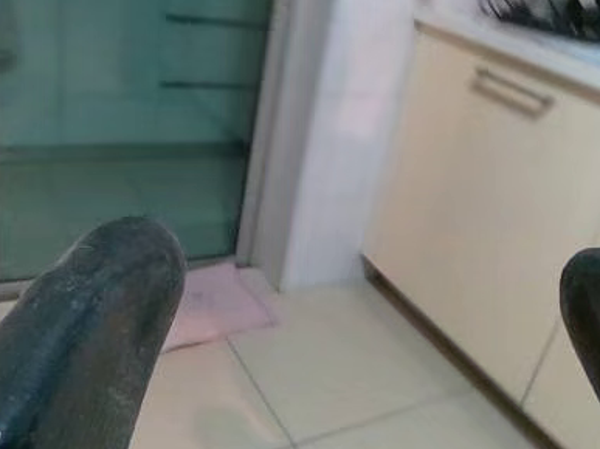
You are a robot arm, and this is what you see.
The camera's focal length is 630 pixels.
[INFO] lens-to-point at (103, 239) distance (metres): 0.086
[INFO] the point at (33, 352) distance from lens (metres): 0.064
[INFO] deeper of the point at (67, 412) and the point at (544, 112): point at (544, 112)
[INFO] measured depth of the point at (64, 363) (metres): 0.064
[INFO] depth reading for the point at (75, 324) (metres): 0.068
[INFO] the point at (583, 98) depth value (metres): 1.028
[INFO] spatial distance the point at (33, 352) to the point at (103, 239) (metres): 0.025
